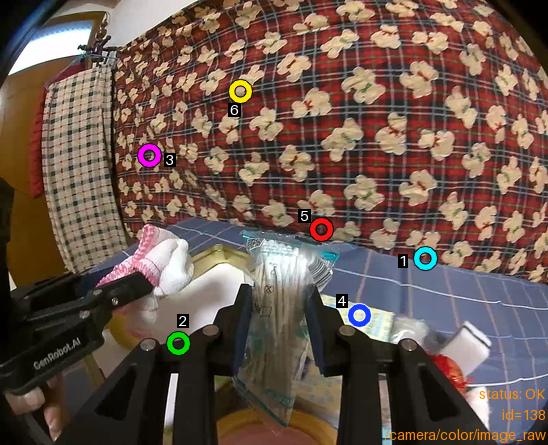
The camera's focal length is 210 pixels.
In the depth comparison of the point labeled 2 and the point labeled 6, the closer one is the point labeled 2.
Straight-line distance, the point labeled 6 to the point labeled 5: fourteen inches.
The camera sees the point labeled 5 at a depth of eighteen inches.
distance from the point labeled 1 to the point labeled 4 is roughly twelve inches
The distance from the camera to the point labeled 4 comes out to eight inches.
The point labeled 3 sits twenty-six inches from the camera.
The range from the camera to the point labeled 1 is fifteen inches.
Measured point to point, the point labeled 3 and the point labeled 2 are thirty-two inches apart.
